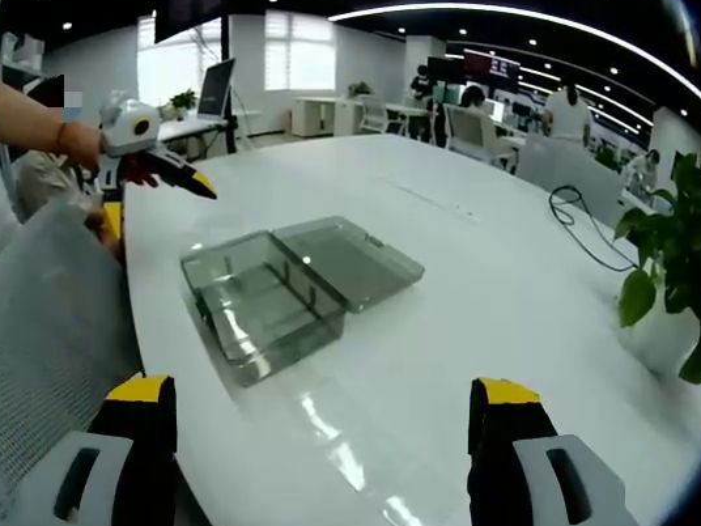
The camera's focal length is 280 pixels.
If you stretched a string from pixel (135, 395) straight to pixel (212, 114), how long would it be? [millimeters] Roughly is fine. Roughly 1070mm.
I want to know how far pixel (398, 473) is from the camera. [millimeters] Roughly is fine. Roughly 161mm.
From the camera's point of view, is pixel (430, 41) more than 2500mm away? Yes.
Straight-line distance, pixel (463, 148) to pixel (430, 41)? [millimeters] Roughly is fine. Roughly 4425mm.
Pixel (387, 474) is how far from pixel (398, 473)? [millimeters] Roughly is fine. Roughly 8mm.
